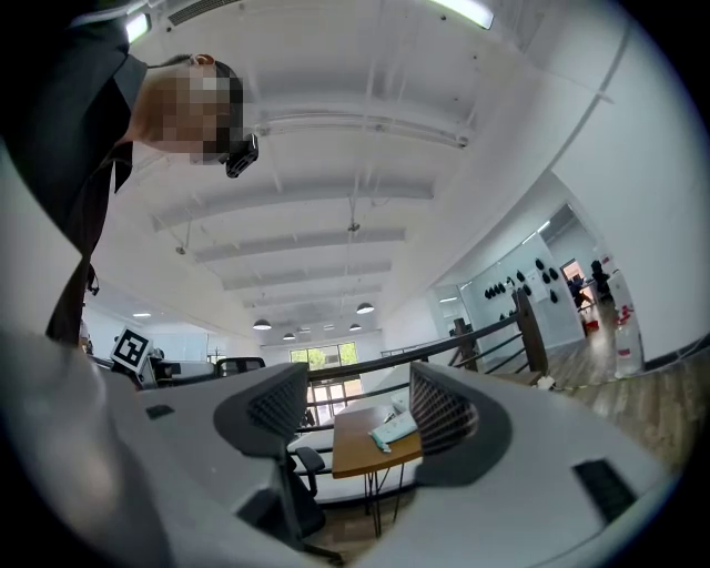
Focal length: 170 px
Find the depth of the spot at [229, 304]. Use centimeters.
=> Close to 506.0 cm.
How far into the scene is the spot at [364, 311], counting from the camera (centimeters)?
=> Estimated at 487.6 cm.
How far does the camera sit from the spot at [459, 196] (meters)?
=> Around 2.368 m.
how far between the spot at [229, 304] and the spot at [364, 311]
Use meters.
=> 4.724 m
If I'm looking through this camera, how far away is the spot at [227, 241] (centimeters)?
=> Depth: 326.4 cm.
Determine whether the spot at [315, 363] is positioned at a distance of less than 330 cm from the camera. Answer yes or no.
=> No
